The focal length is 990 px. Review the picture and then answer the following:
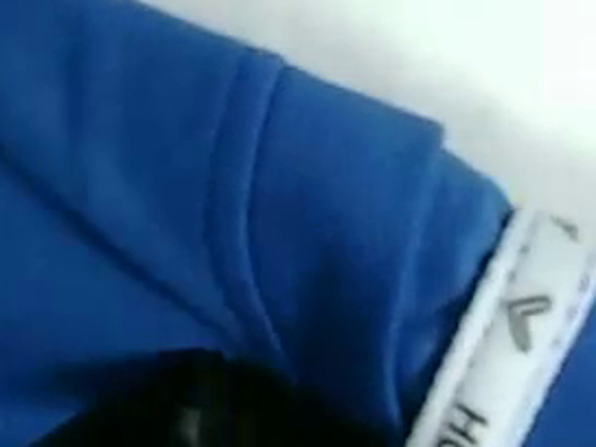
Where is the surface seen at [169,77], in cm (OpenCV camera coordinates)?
(-1.4, -1.5, 10.5)

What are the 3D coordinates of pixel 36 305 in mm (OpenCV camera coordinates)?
(-30, 10, 114)

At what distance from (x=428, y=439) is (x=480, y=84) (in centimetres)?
4.1

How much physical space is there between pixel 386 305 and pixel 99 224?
33 millimetres

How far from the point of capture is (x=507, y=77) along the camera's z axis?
10.9cm

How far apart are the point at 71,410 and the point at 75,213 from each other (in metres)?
0.03

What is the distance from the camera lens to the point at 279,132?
105mm

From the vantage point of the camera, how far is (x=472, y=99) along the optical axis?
10.9 centimetres

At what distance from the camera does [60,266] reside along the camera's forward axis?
0.11 meters

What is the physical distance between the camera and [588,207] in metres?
0.11

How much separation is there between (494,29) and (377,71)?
1.3cm

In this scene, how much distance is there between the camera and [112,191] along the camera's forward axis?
4.28 inches

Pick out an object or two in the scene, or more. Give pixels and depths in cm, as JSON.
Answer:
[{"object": "white collar tag", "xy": [494, 353], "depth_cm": 11.1}]

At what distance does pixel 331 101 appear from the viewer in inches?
4.13

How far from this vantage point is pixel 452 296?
0.11 m
